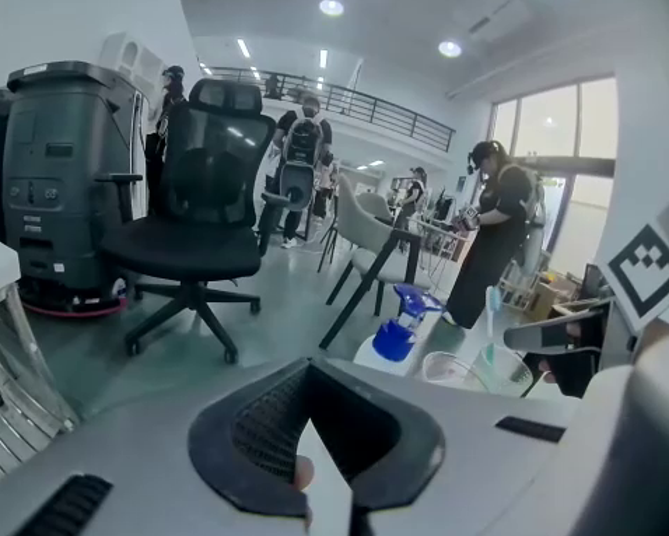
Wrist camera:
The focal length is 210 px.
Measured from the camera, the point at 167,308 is 665 mm away.
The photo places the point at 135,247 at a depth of 447 mm.
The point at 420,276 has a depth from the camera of 953 mm.
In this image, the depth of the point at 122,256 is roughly 401 mm.
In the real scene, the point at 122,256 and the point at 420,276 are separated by 1107 mm, point to point.
